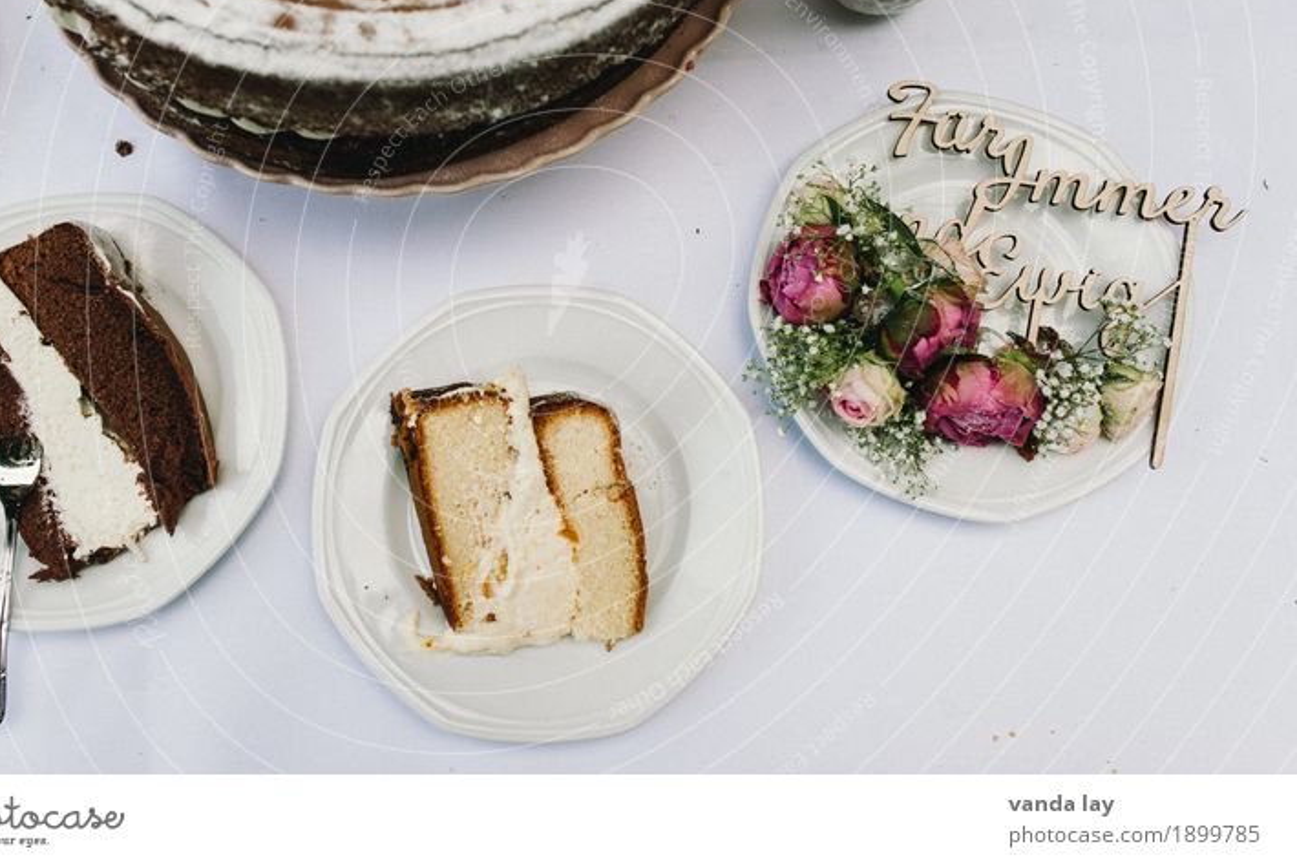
**Question:** Measure the width of the slice of vanilla cake at (521, 516) from the image. Report lengths in cm.
**Answer:** 9.0 cm

**Question:** How long is it, the floral arrangement on plate at (930, 342) in cm?
**Answer:** 16.6 cm

**Question:** what's the real distance the slice of vanilla cake at (521, 516) to the ceramic cake platter at (660, 466)
Report lengths in cm.
**Answer:** 6.3 cm

